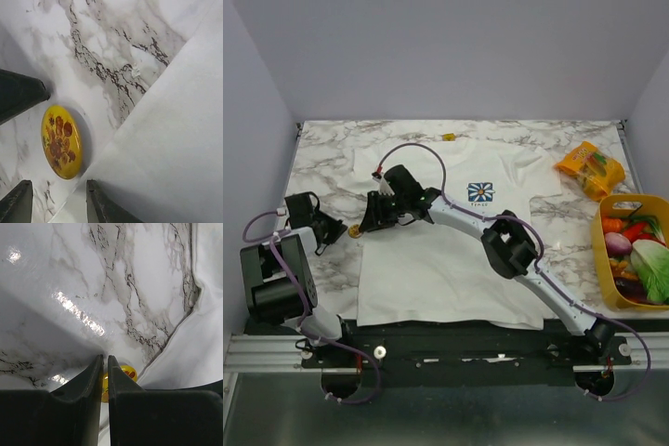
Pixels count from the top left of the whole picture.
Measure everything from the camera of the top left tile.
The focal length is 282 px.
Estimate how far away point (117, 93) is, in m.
0.133
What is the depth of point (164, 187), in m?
0.119
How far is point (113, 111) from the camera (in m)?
0.136
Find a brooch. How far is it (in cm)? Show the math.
Pixel: (61, 141)
Endpoints: (58, 105), (65, 178)
Size in the image = √((65 − 58)² + (178 − 105)²) = 73 px
Actual size ≈ 4.2 cm
Distance from the camera = focal length × actual size / size in the image = 282 × 4.2 / 73 = 16.2 cm
